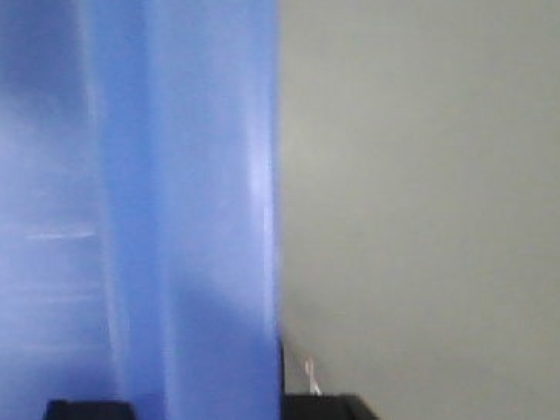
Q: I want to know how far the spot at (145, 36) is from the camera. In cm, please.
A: 11.1 centimeters
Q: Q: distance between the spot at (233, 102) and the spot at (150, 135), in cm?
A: 2.7 centimeters
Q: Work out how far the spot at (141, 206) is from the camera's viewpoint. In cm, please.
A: 13.9 centimeters
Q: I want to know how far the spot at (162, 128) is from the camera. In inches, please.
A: 3.6 inches
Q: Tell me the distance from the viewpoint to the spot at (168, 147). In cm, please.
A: 9.1 centimeters
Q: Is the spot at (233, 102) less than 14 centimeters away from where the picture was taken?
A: yep
